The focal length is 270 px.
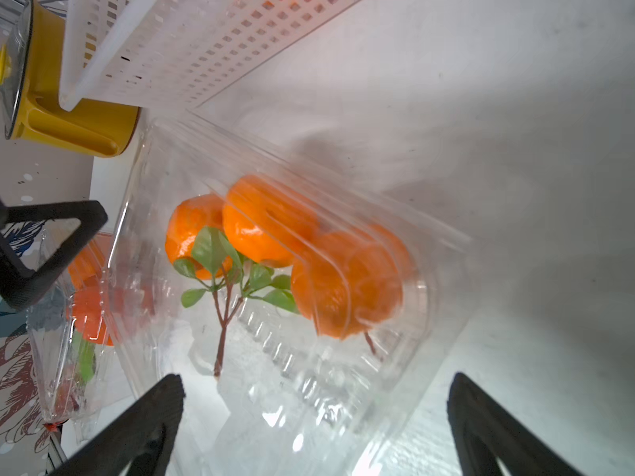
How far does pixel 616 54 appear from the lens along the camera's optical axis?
11.0 cm

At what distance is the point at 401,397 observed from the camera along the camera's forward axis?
149 millimetres

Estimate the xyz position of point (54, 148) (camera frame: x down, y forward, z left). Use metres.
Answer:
(-0.170, 0.532, 0.533)

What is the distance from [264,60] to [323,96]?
0.247 ft

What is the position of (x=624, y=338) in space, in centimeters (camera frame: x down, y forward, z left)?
(3.6, 10.4, -11.7)

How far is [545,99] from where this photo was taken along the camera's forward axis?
122 mm

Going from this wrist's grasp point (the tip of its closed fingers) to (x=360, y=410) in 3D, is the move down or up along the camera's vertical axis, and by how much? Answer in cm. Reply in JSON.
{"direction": "down", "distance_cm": 4.8}

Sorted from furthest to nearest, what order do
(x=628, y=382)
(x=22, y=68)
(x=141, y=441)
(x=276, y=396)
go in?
(x=22, y=68) > (x=276, y=396) > (x=628, y=382) > (x=141, y=441)

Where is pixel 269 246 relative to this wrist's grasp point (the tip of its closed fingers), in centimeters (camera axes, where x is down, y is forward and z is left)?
(-4.5, 4.4, 2.5)

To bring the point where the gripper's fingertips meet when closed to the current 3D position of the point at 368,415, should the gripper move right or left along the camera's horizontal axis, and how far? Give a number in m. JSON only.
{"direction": "right", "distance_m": 0.030}

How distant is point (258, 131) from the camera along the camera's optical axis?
234 mm

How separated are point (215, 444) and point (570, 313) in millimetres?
272

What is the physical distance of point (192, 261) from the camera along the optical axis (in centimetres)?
18.6

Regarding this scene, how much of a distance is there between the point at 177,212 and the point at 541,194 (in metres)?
0.211

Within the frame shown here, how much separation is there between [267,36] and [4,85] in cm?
39.4

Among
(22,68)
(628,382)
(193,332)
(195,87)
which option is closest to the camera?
(628,382)

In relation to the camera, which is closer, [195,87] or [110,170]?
[195,87]

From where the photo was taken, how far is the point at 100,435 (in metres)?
0.067

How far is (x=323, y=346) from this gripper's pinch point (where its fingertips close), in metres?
0.088

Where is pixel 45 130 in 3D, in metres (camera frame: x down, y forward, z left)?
(-0.121, 0.317, 0.329)

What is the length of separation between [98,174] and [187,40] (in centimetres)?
45.7

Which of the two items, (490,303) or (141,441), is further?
(490,303)

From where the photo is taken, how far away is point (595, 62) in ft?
0.372

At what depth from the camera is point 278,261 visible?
0.142 meters

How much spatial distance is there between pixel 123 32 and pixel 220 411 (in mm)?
270

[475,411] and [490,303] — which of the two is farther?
[490,303]

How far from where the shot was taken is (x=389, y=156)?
162 mm
